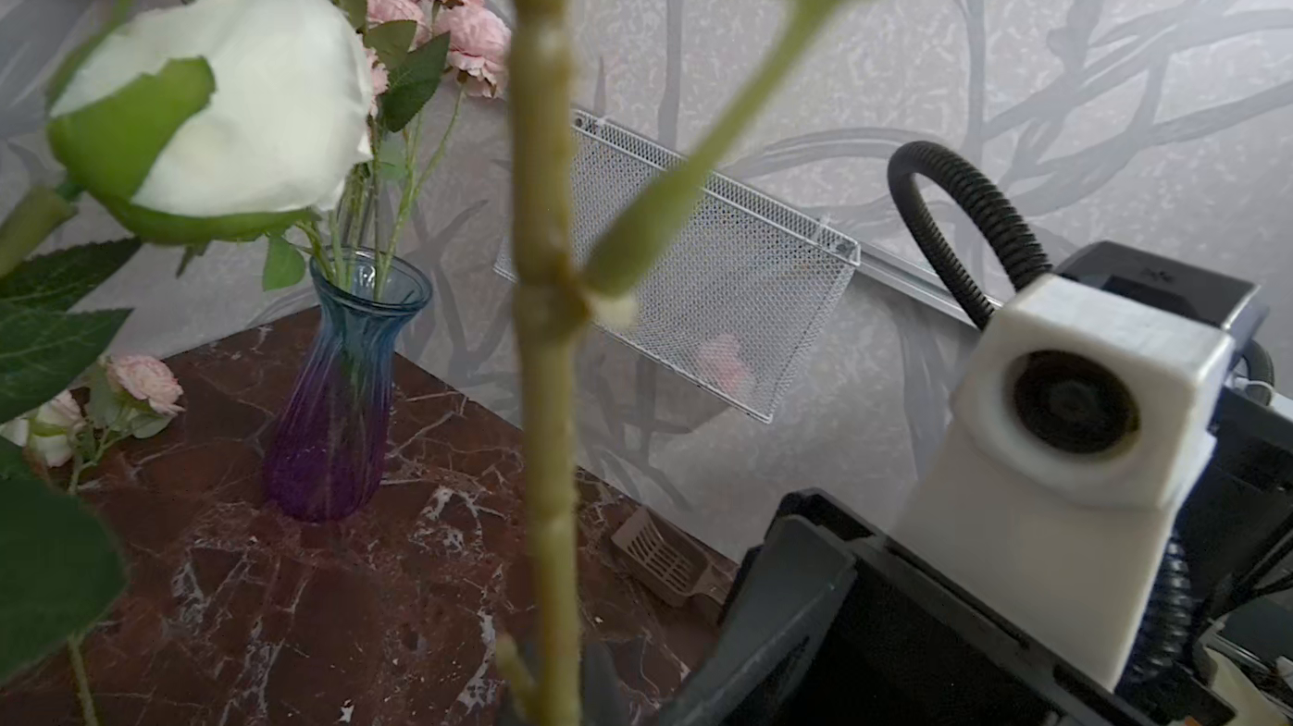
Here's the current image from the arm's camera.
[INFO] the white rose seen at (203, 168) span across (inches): 2.1
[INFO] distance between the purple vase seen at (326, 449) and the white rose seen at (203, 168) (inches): 18.7
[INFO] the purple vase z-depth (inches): 21.6
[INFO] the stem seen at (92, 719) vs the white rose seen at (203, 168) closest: white rose
